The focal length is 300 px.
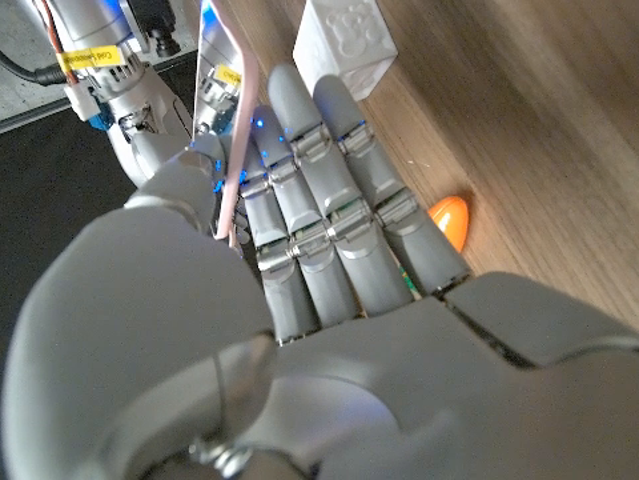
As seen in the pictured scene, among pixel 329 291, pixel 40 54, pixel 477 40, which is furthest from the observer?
pixel 40 54

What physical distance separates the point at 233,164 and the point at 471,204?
7.07 inches

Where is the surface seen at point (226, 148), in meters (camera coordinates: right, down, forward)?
(-0.036, -0.032, 0.112)

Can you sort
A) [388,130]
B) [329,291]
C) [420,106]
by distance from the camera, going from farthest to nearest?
[388,130] > [420,106] > [329,291]

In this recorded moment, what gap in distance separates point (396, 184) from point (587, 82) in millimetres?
114

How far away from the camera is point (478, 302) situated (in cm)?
7.0

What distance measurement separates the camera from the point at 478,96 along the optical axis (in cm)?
19.0

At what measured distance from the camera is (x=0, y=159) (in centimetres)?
72.4

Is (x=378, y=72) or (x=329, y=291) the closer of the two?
(x=329, y=291)

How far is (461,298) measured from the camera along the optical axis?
0.240 ft

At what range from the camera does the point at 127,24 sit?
0.689ft

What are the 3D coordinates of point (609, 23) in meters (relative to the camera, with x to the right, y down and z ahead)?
(0.119, -0.082, 0.133)

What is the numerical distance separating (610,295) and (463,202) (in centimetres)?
8.7

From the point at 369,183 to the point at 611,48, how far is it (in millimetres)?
122

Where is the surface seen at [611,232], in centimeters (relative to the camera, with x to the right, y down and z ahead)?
(14.3, -0.3, 15.7)

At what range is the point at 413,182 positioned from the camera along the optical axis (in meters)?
0.266

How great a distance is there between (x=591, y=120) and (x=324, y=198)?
0.456 ft

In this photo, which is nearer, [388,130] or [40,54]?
[388,130]

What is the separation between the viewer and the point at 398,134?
10.29 inches

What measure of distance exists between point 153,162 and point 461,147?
0.230 meters

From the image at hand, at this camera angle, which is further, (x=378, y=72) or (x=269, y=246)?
(x=378, y=72)

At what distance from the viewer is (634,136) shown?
13.8 centimetres

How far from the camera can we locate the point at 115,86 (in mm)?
218
